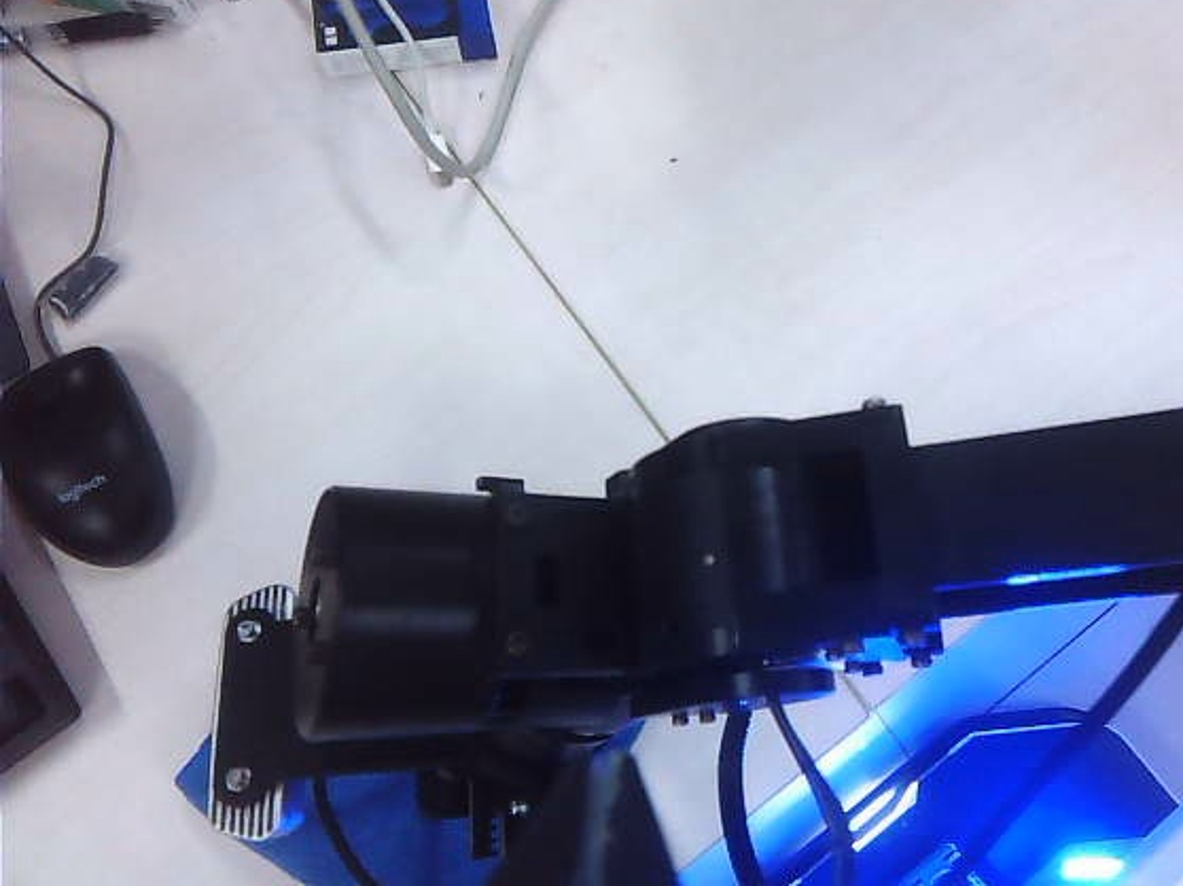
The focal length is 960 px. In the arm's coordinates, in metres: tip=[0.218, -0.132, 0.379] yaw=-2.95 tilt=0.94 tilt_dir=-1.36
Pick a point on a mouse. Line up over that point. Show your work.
Mouse: pixel (85, 452)
Spot straight below the gripper: (679, 814)
Error right in the image ≈ -0.270 m
Error up in the image ≈ 0.141 m
Image right, in the arm's axes = (cos(yaw), sin(yaw)) = (cos(-2.95), sin(-2.95)) = (-0.982, -0.190)
Image up, in the arm's axes = (-sin(yaw), cos(yaw)) = (0.190, -0.982)
Move = error right × image right + error up × image up = -0.270 × (-0.982, -0.190) + 0.141 × (0.190, -0.982) = (0.292, -0.087) m
Goal = tip + move = (0.218, -0.132) + (0.292, -0.087) = (0.510, -0.219) m
Distance to move = √(0.292² + (-0.087)²) = 0.305 m
Lined up already (within 0.02 m)? 0.305 ≥ 0.02, so no
